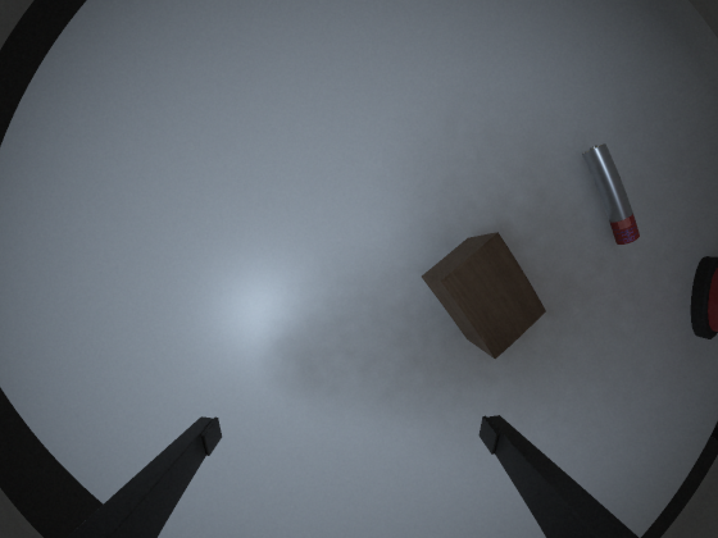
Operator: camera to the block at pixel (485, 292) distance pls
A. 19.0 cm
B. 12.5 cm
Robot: B
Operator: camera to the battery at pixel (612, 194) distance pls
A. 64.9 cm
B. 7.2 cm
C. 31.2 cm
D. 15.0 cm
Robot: D
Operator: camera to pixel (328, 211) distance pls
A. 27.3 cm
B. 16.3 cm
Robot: B
